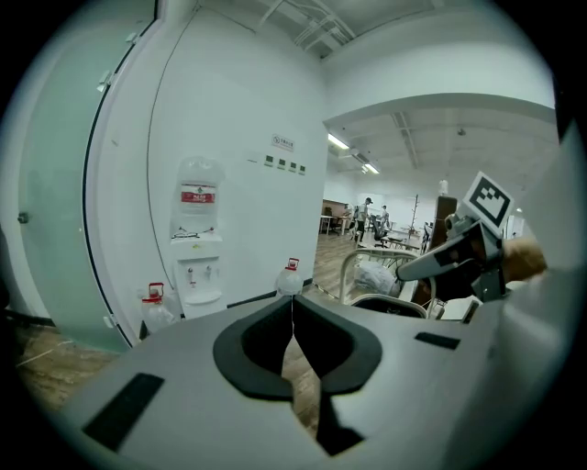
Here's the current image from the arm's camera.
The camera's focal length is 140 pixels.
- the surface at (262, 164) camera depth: 1058 mm.
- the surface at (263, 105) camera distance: 911 mm.
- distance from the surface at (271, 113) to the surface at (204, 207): 992 mm.
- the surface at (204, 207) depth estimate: 689 mm.
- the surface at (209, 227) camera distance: 767 mm.
